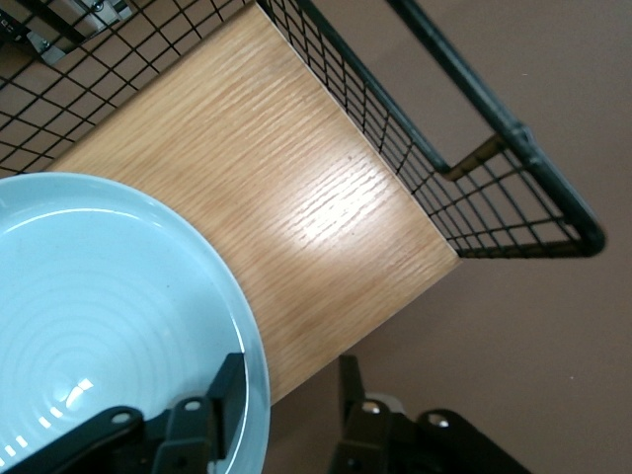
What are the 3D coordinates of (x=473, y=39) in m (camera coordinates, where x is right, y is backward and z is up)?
(0.134, -0.328, 0.173)

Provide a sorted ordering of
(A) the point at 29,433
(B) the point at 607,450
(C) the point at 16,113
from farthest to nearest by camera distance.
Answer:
1. (C) the point at 16,113
2. (B) the point at 607,450
3. (A) the point at 29,433

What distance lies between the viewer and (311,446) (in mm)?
326

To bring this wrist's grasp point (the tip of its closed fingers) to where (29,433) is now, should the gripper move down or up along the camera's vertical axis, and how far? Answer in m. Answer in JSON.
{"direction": "down", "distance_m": 0.024}

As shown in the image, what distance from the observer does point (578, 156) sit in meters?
0.317

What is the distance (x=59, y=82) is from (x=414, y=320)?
39.4cm

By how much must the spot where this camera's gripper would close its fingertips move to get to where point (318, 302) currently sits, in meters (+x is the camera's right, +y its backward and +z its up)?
(0.011, -0.004, 0.032)

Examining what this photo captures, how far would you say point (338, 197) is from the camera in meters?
0.170

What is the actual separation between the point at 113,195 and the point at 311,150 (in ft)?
0.286

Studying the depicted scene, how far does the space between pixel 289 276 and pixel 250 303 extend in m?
0.021

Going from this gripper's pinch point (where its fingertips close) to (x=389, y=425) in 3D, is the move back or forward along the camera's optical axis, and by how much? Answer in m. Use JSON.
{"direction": "back", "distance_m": 0.054}

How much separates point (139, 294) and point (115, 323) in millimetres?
17

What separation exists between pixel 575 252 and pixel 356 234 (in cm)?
9.4

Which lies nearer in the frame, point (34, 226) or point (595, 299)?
point (34, 226)

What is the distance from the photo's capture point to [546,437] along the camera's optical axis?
311 mm

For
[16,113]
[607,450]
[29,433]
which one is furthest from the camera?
[16,113]

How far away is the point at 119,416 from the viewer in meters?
0.110

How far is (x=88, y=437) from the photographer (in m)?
0.101

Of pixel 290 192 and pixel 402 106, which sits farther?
pixel 402 106

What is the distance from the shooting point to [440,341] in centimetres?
32.1

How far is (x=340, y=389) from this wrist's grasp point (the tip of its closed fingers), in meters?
0.030

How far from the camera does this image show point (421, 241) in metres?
0.166

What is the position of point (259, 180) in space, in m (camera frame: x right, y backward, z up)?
(-0.027, -0.173, 0.026)

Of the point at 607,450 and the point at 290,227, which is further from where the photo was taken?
the point at 607,450

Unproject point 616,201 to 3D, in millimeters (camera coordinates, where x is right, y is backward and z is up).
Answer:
(247, -313, 30)

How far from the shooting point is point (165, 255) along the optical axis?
16.6 centimetres

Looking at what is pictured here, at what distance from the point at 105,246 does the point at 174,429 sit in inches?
3.77
